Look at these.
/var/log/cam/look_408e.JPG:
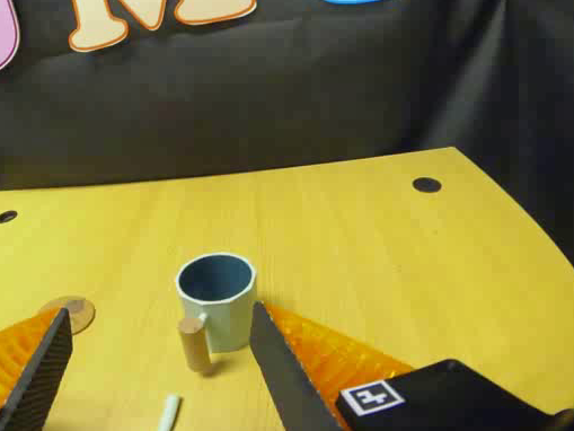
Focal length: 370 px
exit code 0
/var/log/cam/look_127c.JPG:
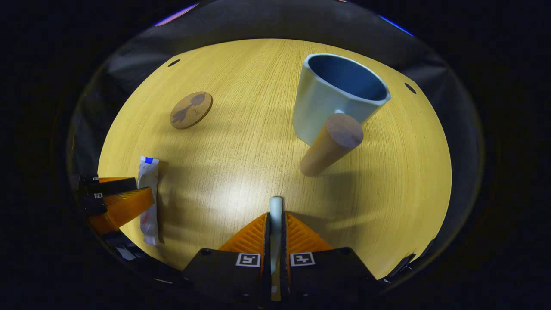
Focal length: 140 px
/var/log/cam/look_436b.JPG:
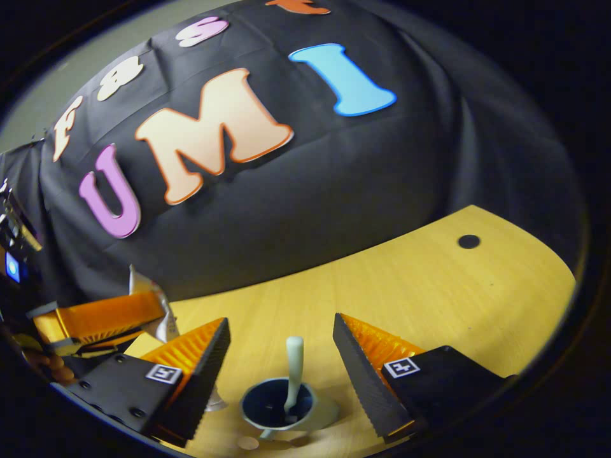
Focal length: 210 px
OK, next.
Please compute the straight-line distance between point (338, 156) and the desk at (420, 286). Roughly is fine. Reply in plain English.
It comes to 34 cm.

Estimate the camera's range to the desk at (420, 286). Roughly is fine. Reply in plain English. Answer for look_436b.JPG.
Maybe 30 cm.

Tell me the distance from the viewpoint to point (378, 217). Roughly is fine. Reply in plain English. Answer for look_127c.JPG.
Roughly 13 cm from the viewpoint.

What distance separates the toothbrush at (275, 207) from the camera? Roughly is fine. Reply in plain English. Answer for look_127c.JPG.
Around 13 cm.

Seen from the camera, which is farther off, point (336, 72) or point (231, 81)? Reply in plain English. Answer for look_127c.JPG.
Point (231, 81) is more distant.

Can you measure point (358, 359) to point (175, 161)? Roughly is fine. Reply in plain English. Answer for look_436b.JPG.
Close to 57 cm.

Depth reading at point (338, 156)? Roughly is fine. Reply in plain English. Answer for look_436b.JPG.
43 cm.

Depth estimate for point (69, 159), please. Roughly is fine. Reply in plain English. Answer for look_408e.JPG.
It's 67 cm away.

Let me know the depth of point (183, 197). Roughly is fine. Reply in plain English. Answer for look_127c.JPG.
About 14 cm.

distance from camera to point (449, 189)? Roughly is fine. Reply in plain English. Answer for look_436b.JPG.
Close to 45 cm.

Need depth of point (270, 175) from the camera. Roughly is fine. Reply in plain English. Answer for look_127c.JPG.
Maybe 15 cm.

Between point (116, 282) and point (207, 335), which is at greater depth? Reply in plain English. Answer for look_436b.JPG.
My answer is point (116, 282).

